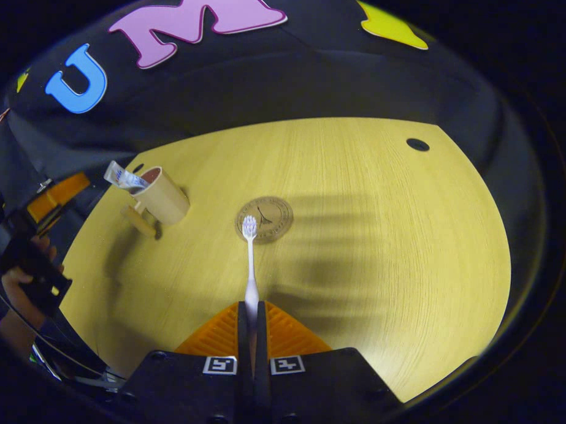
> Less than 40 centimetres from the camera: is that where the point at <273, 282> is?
yep
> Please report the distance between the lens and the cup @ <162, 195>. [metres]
about 0.288 metres
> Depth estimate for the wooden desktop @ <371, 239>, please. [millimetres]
about 244 millimetres
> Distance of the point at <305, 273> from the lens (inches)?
about 9.2 inches
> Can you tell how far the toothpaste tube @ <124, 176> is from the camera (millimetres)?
about 240 millimetres
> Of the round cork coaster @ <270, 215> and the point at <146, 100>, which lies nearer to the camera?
the round cork coaster @ <270, 215>
